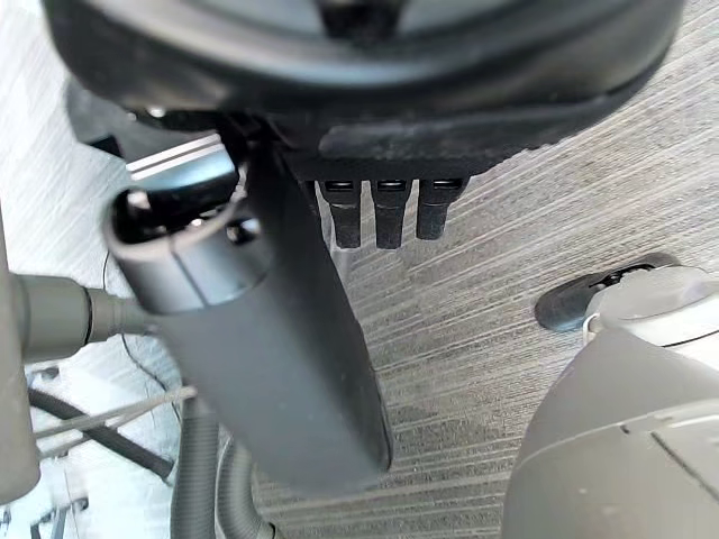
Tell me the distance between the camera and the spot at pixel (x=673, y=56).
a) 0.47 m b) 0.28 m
a)
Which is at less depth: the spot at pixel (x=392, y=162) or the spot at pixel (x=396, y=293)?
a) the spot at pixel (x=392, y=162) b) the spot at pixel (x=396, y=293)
a)
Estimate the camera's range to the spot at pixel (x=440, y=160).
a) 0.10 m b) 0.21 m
a)
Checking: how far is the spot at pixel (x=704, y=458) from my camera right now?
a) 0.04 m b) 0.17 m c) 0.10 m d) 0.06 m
c)
